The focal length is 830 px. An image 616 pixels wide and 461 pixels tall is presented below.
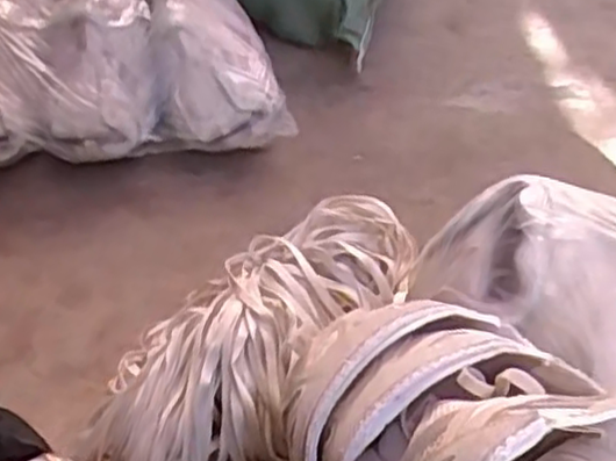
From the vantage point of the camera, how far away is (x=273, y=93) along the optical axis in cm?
121.0

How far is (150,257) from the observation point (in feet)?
3.345

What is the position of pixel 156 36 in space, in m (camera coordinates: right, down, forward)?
(-0.220, -0.282, 1.190)

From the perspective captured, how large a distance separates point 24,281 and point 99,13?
41.7 cm

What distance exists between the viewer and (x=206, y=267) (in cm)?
100.4

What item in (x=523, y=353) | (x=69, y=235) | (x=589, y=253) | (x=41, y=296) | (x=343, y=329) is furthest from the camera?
(x=69, y=235)

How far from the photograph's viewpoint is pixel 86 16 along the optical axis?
1.181 meters

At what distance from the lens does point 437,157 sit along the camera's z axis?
117.1 centimetres

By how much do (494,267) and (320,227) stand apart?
189mm

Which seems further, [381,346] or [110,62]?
[110,62]

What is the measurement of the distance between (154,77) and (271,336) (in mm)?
657

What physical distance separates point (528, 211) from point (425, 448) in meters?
0.215

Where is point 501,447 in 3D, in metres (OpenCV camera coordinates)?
(0.092, 0.103, 0.399)

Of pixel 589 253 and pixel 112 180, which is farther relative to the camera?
pixel 112 180

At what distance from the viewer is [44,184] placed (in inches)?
46.28

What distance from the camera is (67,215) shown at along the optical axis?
1.120 m

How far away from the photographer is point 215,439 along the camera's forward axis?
628 mm

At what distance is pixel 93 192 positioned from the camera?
115.0 cm

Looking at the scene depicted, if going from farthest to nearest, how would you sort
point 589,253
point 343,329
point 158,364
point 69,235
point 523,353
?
point 69,235, point 158,364, point 589,253, point 343,329, point 523,353

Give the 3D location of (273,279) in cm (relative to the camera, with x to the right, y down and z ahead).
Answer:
(-2.8, 3.9, 67.0)

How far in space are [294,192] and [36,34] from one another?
0.424 m

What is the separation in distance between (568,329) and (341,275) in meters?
0.184

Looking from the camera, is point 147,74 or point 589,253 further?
point 147,74
